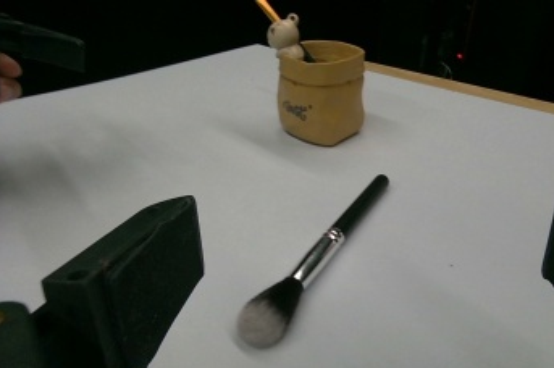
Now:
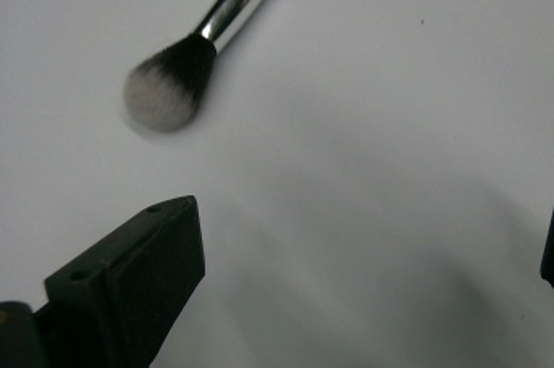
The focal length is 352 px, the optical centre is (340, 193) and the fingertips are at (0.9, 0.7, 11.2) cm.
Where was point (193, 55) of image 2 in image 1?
[288, 292]
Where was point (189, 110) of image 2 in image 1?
[281, 332]
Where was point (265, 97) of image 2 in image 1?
[337, 323]
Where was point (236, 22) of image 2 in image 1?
[318, 267]
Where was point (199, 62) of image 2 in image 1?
[292, 296]
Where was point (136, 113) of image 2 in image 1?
[244, 334]
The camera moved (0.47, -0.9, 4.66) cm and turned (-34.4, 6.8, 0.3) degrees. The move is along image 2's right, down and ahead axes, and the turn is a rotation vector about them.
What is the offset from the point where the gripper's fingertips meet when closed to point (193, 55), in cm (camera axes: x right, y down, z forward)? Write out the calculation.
In image 1: (288, 292)
Lens distortion: small
Without the rotation = (288, 292) rotated by (34.4, -6.8, -0.3) degrees = (242, 74)
Shift in x = 242 - 193 = 49 px
Pixels from centre = 242 - 340 = -98 px
Depth = (focal length · move right - pixels from centre · move ahead) / shift = (352 · 0.47 - (-98) · 4.66) / 49 = (165.44 - (-456.68)) / 49 = 622.12 / 49 = 12.7 cm
Right of the camera = (x - centre x) · depth / focal length = (193 - 340) · 12.7 / 352 = -5.3 cm
Down from the camera = (y - centre y) · depth / focal length = (55 - 193) · 12.7 / 352 = -5.0 cm
Offset = (right, down, depth) - fingertips = (-5.3, -5.0, 12.7) - (0.9, 0.7, 11.2) = (-6.2, -5.7, 1.5) cm
Between the fingers? no
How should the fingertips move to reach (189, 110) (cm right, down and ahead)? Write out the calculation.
In image 1: (281, 332)
Lens distortion: small
Without the rotation = (281, 332) rotated by (34.4, -6.8, -0.3) degrees = (240, 114)
Shift in x = 240 - 189 = 51 px
Pixels from centre = 240 - 340 = -100 px
Depth = (focal length · move right - pixels from centre · move ahead) / shift = (352 · 0.47 - (-100) · 4.66) / 51 = (165.44 - (-466)) / 51 = 631.44 / 51 = 12.4 cm
Right of the camera = (x - centre x) · depth / focal length = (189 - 340) · 12.4 / 352 = -5.3 cm
Down from the camera = (y - centre y) · depth / focal length = (110 - 193) · 12.4 / 352 = -2.9 cm
Offset = (right, down, depth) - fingertips = (-5.3, -2.9, 12.4) - (0.9, 0.7, 11.2) = (-6.2, -3.6, 1.2) cm
Between the fingers? no
